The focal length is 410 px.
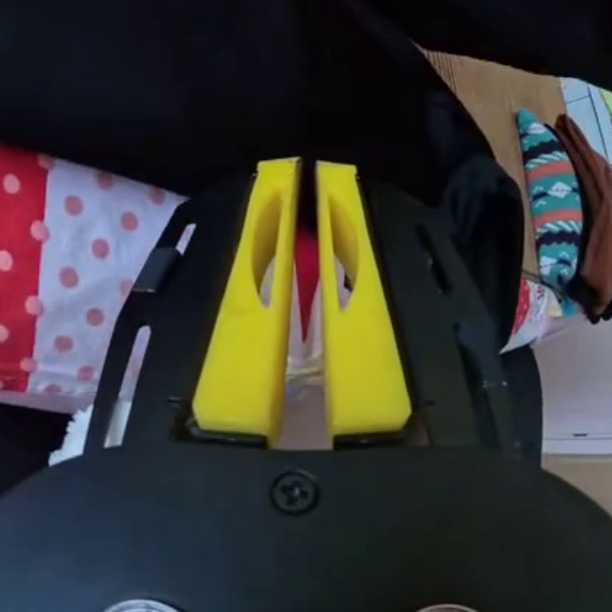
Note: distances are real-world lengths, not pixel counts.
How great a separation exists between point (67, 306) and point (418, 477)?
0.19 meters

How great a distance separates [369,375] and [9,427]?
0.24 metres

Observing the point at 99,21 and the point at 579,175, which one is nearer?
the point at 99,21

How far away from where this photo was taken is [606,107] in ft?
5.90

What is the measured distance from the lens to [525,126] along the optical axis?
0.77 m

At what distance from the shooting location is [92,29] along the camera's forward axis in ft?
0.51

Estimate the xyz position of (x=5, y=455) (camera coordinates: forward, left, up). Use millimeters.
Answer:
(202, 169, -100)

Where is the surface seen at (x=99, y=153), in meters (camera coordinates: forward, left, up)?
(0.179, 0.104, 0.070)

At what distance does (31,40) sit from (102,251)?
4.33 inches

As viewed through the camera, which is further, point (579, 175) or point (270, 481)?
point (579, 175)

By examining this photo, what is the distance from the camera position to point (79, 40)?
0.500ft

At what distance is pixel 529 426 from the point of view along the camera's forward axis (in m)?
0.66

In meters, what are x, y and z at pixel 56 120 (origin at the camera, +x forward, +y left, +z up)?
(0.158, 0.120, 0.079)

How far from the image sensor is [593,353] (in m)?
2.32

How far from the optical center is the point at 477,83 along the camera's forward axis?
0.62 meters

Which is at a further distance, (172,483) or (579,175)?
(579,175)

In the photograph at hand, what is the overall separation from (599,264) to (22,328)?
95.9 cm

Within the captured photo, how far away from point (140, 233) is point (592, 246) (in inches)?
33.59

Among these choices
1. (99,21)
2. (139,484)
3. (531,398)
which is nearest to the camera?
(139,484)

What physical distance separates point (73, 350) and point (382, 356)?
0.18 meters

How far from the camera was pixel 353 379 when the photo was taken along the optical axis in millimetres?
75

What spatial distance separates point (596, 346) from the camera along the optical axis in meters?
2.31

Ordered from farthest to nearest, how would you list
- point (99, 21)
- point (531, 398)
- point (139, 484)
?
1. point (531, 398)
2. point (99, 21)
3. point (139, 484)
